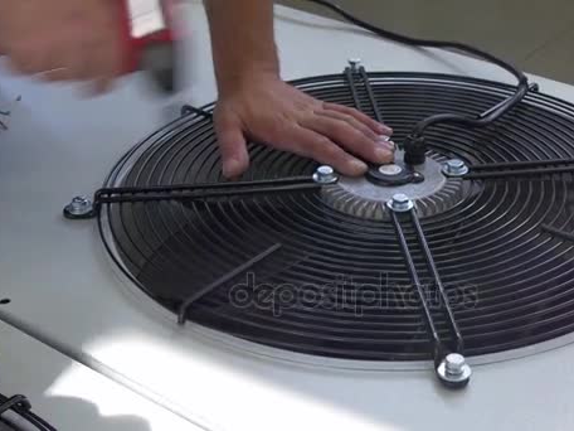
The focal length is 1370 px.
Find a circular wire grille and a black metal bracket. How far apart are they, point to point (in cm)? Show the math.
Circular wire grille: pixel (366, 255), depth: about 118.9 cm
Black metal bracket: pixel (202, 189), depth: about 127.1 cm
Gap in the image plane: about 16.4 cm
Depth gap = 127.1 - 118.9 = 8.2 cm
Distance = sqrt(gap in the image plane^2 + depth gap^2) = sqrt(16.4^2 + 8.2^2) = 18.3 cm
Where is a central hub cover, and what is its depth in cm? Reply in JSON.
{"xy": [380, 194], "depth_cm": 127.7}
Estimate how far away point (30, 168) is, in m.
1.36
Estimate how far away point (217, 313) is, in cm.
112.9
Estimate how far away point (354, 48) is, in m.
1.67
